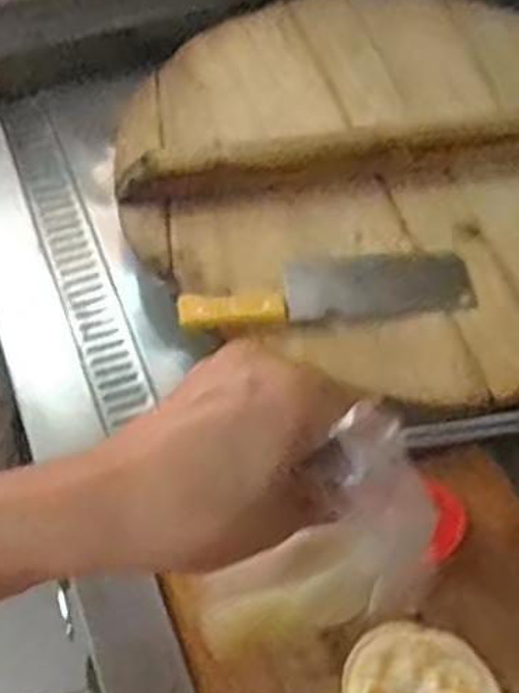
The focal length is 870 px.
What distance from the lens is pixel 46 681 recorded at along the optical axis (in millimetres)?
1363

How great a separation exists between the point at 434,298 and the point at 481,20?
42.5 cm

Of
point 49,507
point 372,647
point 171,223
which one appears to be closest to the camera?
point 49,507

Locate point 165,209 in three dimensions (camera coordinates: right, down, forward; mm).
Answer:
(-93, -126, 872)

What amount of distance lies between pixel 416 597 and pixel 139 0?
819 mm

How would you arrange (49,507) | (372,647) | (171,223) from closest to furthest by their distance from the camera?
(49,507)
(372,647)
(171,223)

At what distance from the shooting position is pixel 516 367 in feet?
2.60

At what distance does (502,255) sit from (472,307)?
6.8cm

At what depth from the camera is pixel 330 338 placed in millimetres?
815

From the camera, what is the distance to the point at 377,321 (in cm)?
82.8

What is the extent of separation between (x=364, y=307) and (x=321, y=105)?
0.26 m

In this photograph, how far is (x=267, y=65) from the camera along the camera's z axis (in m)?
1.01

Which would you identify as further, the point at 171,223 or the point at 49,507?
the point at 171,223

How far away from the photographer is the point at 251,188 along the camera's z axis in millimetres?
883

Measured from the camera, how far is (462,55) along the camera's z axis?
1.05 meters

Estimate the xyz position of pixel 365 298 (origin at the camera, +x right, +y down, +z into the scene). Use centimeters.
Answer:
(9.5, -3.8, 84.0)

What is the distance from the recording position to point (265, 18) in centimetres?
105.5

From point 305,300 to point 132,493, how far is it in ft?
1.86

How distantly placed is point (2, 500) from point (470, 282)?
0.65 metres

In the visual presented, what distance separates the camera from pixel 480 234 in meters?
0.88

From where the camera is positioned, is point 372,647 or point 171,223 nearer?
point 372,647

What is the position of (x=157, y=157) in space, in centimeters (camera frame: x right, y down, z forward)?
(-10.1, -17.4, 88.1)
